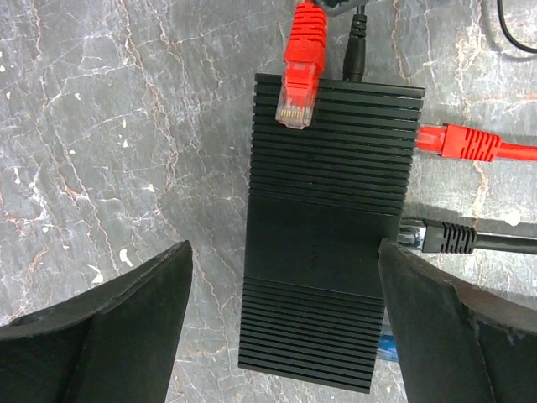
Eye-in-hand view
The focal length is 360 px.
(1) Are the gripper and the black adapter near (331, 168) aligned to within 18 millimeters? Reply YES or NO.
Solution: NO
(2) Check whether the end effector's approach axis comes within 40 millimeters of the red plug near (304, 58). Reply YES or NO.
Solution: NO
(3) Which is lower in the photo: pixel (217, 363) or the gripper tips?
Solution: pixel (217, 363)
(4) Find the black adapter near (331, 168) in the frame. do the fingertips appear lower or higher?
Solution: lower
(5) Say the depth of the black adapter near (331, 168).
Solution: about 147 millimeters
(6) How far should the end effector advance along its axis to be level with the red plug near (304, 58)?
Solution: about 39 millimeters
